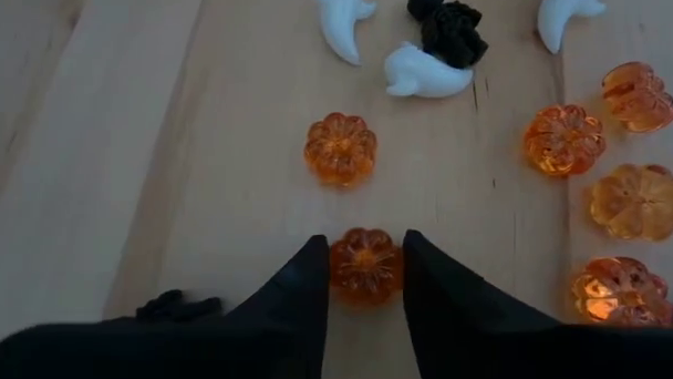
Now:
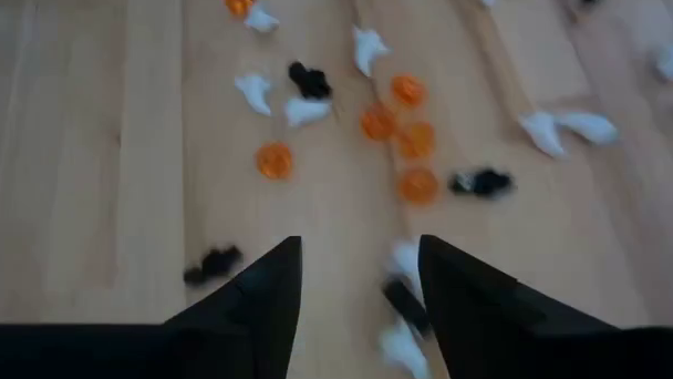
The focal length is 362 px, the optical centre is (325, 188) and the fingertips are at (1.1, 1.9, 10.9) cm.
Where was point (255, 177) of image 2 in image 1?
[294, 167]
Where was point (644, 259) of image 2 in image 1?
out of view
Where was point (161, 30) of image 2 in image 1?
out of view
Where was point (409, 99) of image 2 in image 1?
[637, 115]
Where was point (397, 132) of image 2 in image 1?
[596, 172]
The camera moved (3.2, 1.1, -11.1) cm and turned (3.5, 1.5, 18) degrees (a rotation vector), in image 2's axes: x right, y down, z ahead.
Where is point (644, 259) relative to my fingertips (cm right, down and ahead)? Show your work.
Match in image 1: out of view, so can't triangulate
Depth by eye ≈ 19.6 cm
Right of the camera ≈ 17.6 cm
Down from the camera ≈ 3.9 cm
Offset = (right, down, depth) − fingertips = (17.6, 3.9, 19.6) − (1.1, 1.9, 10.9) = (16.5, 2.0, 8.7) cm
Between the fingers? no
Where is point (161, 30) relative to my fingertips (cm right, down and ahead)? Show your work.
Match in image 1: out of view, so can't triangulate
Depth by eye ≈ 28.0 cm
Right of the camera ≈ -12.9 cm
Down from the camera ≈ -12.4 cm
Offset = (right, down, depth) − fingertips = (-12.9, -12.4, 28.0) − (1.1, 1.9, 10.9) = (-14.0, -14.3, 17.1) cm
Between the fingers? no
